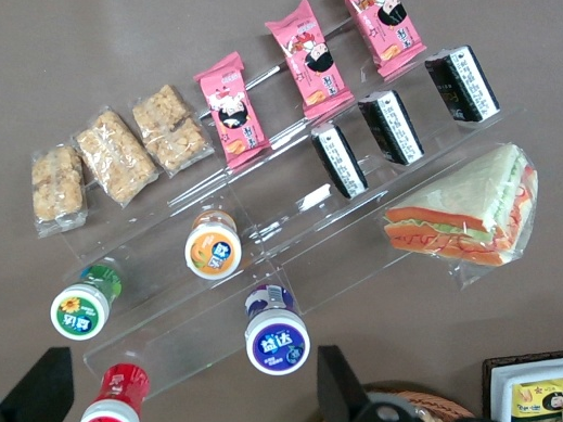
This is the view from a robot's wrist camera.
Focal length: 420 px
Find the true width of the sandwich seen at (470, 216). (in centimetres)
Approximately 12.5 cm.
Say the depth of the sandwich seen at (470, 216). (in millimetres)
Approximately 327 mm.
